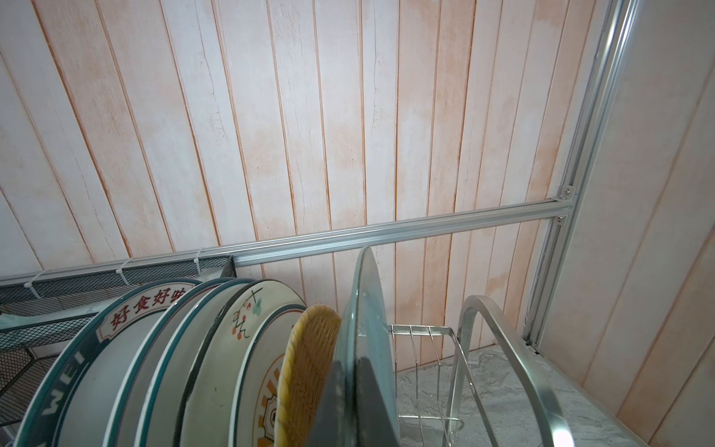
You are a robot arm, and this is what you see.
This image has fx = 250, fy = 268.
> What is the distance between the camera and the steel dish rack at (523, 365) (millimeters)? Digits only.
171
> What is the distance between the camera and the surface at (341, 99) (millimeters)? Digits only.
436
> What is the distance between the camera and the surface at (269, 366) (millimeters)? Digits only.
194
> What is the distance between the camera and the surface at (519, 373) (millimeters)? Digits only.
172
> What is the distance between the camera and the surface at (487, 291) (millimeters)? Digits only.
668
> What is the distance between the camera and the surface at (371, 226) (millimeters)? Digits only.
517
